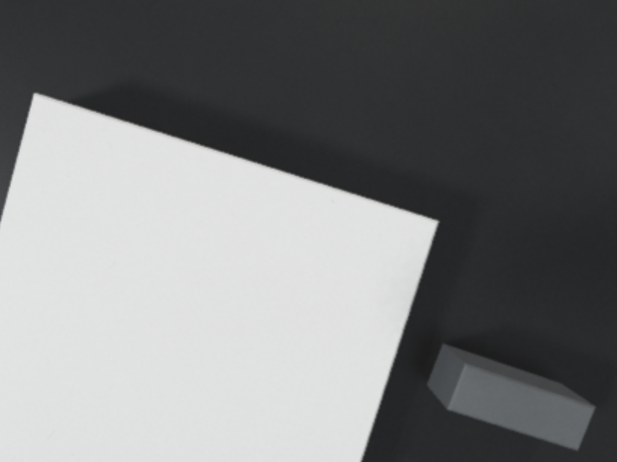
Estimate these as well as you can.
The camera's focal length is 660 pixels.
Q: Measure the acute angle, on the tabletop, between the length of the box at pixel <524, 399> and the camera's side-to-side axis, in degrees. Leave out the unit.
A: 20
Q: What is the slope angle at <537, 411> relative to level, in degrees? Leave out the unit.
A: 0
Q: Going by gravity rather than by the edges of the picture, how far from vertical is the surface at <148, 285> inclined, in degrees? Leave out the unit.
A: 90
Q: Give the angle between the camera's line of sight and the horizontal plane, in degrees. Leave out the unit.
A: 83
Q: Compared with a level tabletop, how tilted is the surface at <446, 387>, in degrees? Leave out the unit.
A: 90
